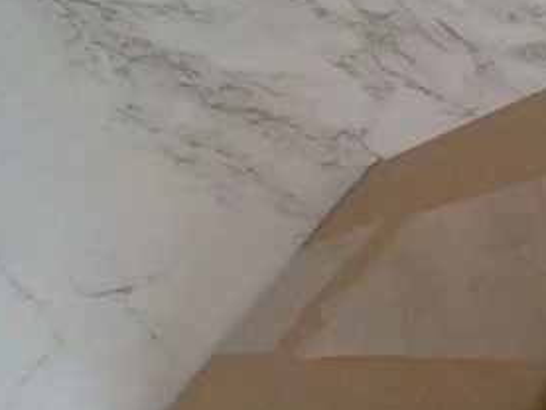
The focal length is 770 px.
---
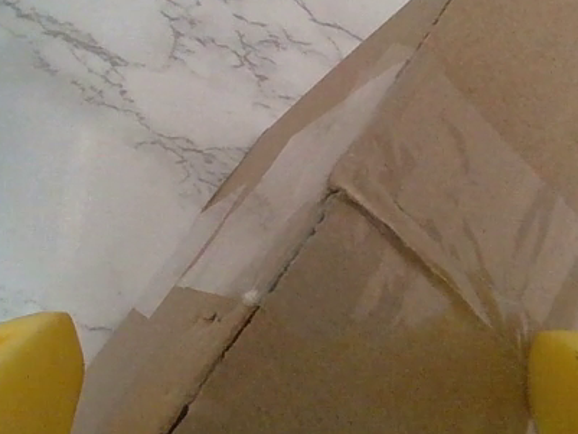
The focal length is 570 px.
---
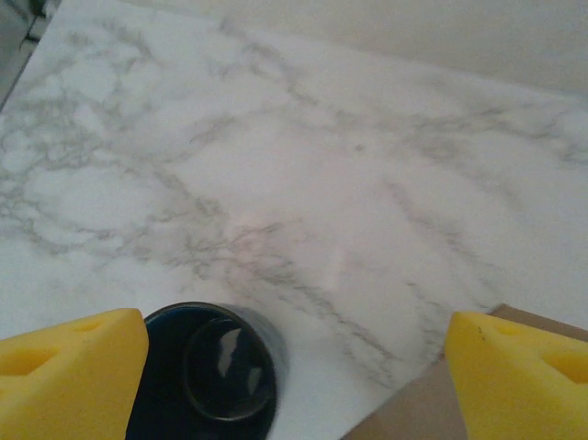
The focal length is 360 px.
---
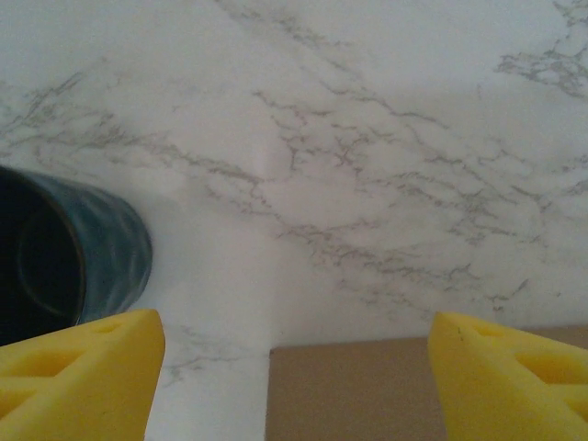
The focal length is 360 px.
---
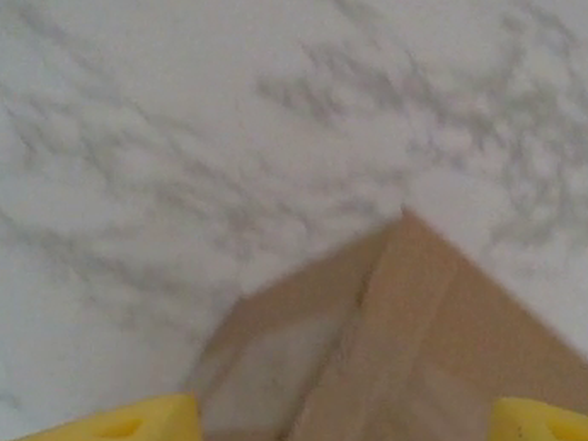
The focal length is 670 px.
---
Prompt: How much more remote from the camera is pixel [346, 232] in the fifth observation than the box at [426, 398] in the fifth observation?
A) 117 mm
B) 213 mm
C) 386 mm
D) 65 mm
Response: B

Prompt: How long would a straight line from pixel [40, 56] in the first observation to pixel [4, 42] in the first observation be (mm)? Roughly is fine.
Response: 10 mm

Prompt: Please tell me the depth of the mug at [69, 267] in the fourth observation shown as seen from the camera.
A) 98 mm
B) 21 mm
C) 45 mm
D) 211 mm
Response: D

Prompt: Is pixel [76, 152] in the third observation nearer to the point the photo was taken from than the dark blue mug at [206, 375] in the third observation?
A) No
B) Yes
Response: A

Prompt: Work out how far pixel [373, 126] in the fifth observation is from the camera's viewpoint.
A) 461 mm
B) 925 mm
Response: A

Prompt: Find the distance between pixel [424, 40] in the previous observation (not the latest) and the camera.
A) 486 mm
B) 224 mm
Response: B

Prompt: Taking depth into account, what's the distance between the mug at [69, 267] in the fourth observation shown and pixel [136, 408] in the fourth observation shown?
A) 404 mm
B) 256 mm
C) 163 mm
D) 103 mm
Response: C

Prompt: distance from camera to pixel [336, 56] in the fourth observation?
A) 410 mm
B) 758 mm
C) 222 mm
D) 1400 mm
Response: C

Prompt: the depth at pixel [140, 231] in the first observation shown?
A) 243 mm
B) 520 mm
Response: A

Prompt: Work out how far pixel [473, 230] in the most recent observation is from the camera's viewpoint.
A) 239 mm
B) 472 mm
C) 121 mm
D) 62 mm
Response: B

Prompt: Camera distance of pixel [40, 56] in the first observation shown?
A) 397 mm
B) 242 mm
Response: B

